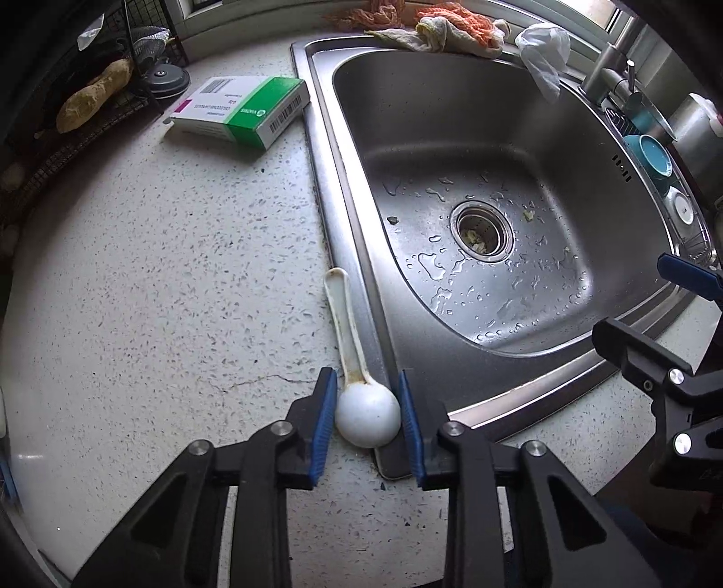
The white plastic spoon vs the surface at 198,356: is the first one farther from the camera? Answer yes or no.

No.

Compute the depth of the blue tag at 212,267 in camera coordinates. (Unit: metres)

Not found.

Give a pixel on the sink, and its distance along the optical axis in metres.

452,136, 0.364 m

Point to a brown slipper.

No brown slipper in this image.

